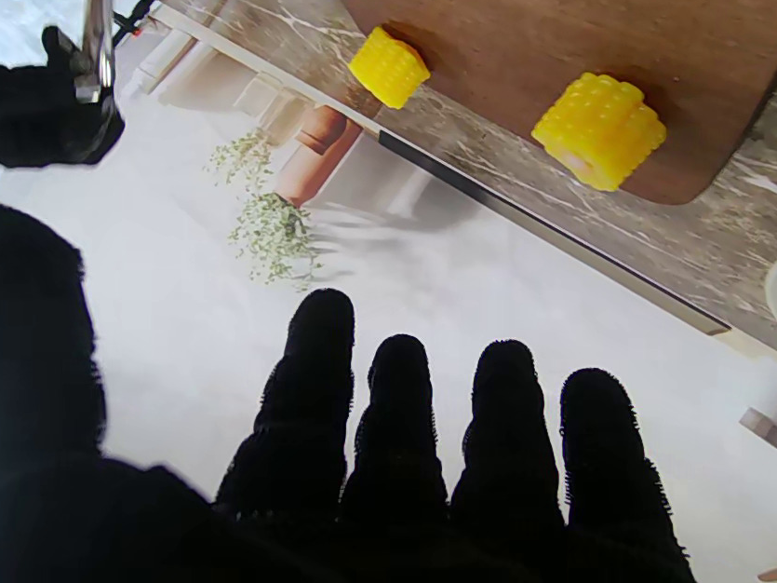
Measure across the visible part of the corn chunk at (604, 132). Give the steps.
Real size ~ 4.5 cm
Endpoints: (564, 92), (638, 165)
Size in the image = sqrt((638 - 564)**2 + (165 - 92)**2) = 104 px
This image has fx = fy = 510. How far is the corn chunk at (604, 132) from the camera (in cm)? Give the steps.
Depth = focal length * real size / size in the image = 510 * 4.5 / 104 = 22.1 cm
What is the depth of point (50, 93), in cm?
35.2
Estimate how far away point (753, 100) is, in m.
0.178
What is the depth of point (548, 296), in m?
0.599
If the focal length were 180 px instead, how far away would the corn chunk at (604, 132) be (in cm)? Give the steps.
Depth = focal length * real size / size in the image = 180 * 4.5 / 104 = 7.8 cm
